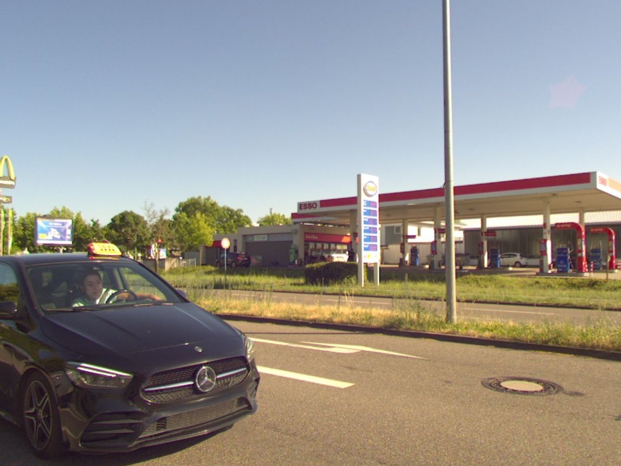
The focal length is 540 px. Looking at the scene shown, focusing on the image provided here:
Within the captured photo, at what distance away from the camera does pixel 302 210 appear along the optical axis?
45.7 meters

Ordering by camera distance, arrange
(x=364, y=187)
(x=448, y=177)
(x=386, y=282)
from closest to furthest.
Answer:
(x=448, y=177)
(x=364, y=187)
(x=386, y=282)

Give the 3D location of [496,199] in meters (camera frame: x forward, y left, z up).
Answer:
(36.69, -12.57, 2.21)

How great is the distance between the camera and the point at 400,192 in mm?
39353

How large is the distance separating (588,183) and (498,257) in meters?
16.4

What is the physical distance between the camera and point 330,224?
2250 inches

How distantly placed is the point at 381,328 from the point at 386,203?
30.6 metres

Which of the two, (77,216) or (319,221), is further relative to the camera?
(77,216)

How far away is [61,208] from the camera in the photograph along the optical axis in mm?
70808

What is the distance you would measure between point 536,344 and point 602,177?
91.2 ft

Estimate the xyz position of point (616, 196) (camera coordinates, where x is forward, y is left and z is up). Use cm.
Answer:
(3473, -1958, 226)

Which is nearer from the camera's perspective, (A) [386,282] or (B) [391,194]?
(A) [386,282]

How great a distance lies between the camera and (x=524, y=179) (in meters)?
33.6

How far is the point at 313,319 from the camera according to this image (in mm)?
11144

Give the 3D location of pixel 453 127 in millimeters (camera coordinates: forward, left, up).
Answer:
(9940, -2610, 1882)

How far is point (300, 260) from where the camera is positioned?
2144 inches

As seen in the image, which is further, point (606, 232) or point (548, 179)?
point (606, 232)

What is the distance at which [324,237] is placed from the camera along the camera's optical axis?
5807 cm

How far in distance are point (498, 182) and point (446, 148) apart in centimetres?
2670

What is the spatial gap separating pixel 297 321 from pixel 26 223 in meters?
76.1

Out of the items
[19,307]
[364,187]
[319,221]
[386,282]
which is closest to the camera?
[19,307]

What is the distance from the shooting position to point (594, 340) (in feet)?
26.1

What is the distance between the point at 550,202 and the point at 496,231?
74.5 ft
